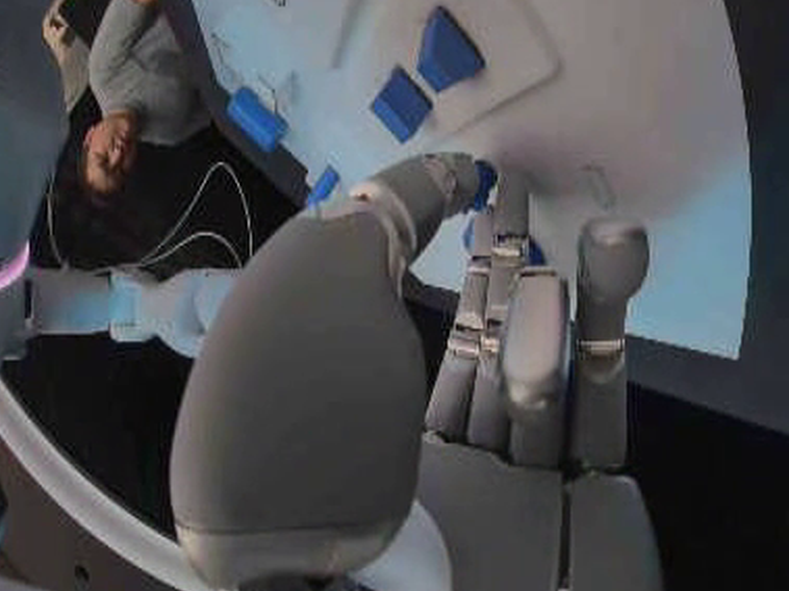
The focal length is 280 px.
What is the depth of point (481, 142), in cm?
13.1
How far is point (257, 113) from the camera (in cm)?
23.9
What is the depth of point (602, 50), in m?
0.06
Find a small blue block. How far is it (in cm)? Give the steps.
Position in the image: (448, 57)
Opposite edges: (425, 30), (463, 79)
Span in the image = √((463 - 425)² + (79 - 30)²) = 62 px
Actual span ≈ 1.8 cm
Distance = focal length × actual span / span in the image = 280 × 1.8 / 62 = 8.1 cm
